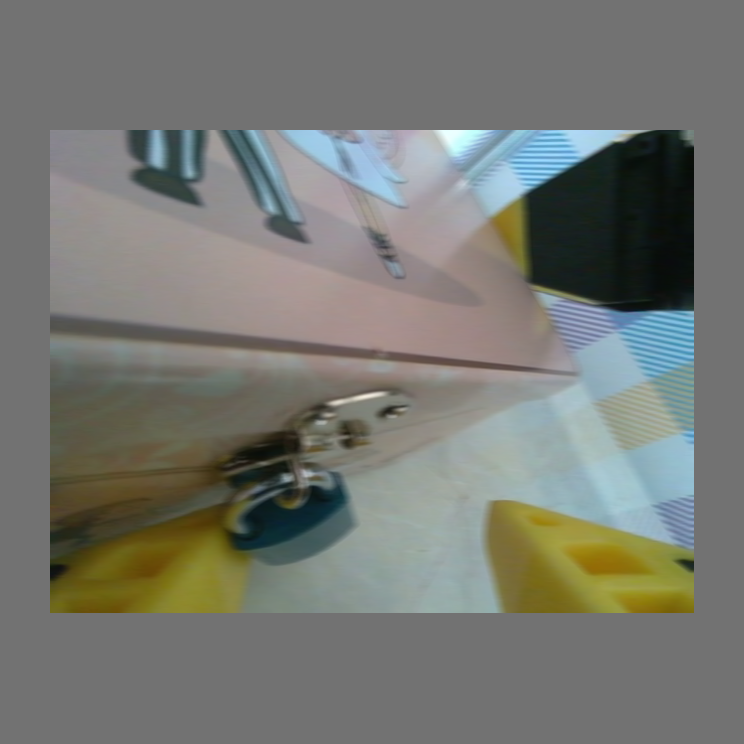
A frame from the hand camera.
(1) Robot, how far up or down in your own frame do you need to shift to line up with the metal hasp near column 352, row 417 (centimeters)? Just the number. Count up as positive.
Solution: 3.4
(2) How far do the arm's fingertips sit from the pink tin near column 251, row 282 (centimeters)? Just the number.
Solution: 6.6
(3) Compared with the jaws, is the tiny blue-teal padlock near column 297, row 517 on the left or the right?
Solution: left
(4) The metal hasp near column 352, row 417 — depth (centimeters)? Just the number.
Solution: 7.1
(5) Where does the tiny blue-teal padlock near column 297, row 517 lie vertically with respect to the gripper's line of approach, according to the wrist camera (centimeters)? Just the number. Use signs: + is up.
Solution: 1.4
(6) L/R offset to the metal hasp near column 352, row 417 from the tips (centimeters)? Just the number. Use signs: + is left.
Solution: 0.3
